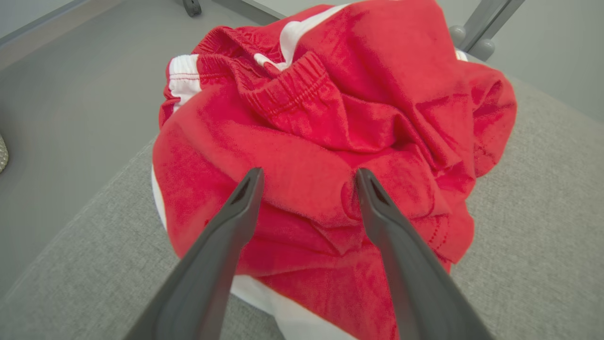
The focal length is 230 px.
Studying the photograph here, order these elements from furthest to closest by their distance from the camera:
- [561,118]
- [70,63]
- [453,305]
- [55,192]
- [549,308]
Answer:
[70,63] > [55,192] > [561,118] > [549,308] > [453,305]

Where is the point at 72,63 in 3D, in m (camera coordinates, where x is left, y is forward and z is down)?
(0.655, 0.610, -0.279)

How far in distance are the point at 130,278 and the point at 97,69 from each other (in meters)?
0.758

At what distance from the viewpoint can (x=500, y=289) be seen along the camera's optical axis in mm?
92

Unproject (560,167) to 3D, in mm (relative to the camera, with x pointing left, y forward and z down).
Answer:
(-145, 124, 3)

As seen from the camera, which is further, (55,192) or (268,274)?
(55,192)

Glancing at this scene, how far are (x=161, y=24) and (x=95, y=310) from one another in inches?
32.13

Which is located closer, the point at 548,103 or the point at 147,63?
the point at 548,103

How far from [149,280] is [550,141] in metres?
0.235

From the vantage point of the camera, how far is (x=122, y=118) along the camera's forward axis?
1.768 feet

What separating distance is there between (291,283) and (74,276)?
3.90 inches

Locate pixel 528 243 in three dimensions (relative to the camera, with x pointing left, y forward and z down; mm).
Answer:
(-108, 106, 40)

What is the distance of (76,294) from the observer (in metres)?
0.094

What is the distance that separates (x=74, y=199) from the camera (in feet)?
1.488

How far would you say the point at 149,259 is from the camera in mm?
108

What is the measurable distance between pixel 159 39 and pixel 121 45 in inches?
4.15

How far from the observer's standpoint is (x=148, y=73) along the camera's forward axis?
0.601m

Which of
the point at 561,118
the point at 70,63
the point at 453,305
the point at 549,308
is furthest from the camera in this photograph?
the point at 70,63

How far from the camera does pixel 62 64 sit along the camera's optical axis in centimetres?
61.1

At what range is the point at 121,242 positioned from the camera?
0.108 metres

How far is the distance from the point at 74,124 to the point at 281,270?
0.707 metres

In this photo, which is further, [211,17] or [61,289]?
[211,17]

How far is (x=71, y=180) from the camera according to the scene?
47.1 cm
